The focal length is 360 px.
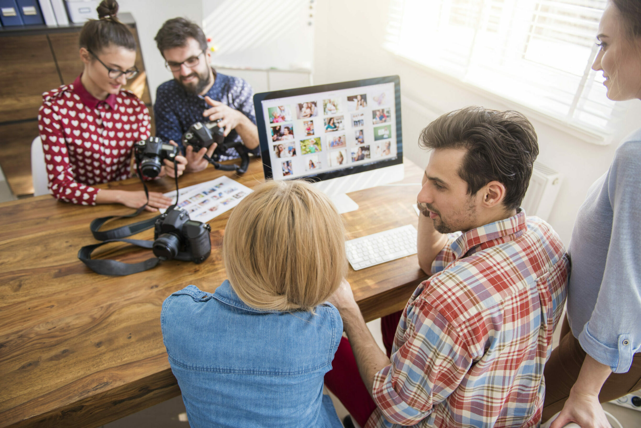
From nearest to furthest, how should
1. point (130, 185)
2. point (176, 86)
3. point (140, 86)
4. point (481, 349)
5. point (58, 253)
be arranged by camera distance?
point (481, 349) < point (58, 253) < point (130, 185) < point (176, 86) < point (140, 86)

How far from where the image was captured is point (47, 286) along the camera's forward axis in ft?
3.54

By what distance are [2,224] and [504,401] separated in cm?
169

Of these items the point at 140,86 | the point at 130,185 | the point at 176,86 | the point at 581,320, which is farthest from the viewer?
the point at 140,86

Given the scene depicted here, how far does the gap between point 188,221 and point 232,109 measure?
813 mm

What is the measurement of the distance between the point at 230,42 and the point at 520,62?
7.63 ft

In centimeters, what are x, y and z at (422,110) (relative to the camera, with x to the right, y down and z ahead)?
(65, -65, 230)

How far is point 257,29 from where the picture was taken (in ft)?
10.2

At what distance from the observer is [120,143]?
5.63 feet

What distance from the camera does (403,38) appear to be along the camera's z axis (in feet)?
8.21

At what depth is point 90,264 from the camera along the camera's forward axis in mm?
1113

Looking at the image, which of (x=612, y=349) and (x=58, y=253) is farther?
(x=58, y=253)

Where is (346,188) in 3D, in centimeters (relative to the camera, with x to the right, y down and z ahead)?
(10, -10, 144)

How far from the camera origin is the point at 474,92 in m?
2.02

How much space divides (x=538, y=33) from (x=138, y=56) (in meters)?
2.89

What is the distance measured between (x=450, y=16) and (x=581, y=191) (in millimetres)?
1323

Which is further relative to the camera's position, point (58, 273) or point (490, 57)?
point (490, 57)

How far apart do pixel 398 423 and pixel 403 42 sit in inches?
93.7

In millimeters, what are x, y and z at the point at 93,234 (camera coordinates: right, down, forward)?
(-776, 71, 1243)

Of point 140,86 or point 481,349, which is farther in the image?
point 140,86

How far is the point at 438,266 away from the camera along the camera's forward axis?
1104 millimetres

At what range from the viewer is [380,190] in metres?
1.58

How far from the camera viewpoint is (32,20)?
2627 millimetres
